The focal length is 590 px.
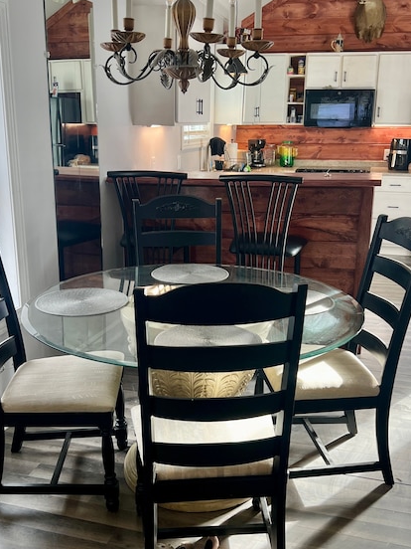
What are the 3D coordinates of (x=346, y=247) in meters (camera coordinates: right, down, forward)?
(0.89, -0.17, 3.69)

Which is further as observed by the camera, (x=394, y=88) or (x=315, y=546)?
(x=394, y=88)

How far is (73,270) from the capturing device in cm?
353

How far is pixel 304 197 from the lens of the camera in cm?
369

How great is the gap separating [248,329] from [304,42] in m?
5.67

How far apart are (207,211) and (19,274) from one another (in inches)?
39.3

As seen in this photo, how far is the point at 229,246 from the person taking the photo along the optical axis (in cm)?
391

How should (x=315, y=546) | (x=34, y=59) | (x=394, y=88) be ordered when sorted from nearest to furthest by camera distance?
(x=315, y=546) < (x=34, y=59) < (x=394, y=88)

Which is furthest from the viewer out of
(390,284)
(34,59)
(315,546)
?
(390,284)

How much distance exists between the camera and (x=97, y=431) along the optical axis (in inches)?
99.0

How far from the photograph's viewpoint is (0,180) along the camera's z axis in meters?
2.76

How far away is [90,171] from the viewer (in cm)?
363

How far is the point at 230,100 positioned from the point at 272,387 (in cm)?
515

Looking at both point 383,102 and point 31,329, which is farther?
point 383,102

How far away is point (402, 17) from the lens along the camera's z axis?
6557 millimetres

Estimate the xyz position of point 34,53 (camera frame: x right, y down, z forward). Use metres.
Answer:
(-0.83, -1.08, 2.89)

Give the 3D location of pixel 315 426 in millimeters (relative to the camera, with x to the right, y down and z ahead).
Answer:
(532, 735, 2843)

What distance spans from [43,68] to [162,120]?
1470 millimetres

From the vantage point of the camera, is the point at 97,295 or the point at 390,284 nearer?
the point at 97,295

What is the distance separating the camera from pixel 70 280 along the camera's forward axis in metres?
2.68

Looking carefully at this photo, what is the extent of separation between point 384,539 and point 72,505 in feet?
3.76

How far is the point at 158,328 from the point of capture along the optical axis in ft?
6.79

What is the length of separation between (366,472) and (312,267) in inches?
63.4
